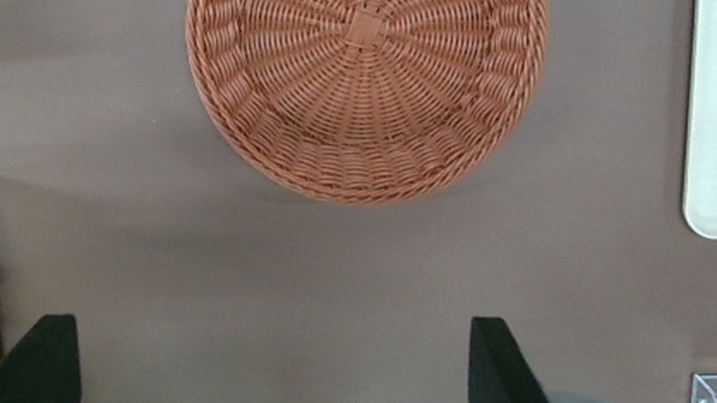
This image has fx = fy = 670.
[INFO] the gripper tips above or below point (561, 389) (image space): above
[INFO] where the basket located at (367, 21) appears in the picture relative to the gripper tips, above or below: above
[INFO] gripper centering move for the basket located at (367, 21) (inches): right 1.9 / up 2.4
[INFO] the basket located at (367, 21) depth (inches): 22.9
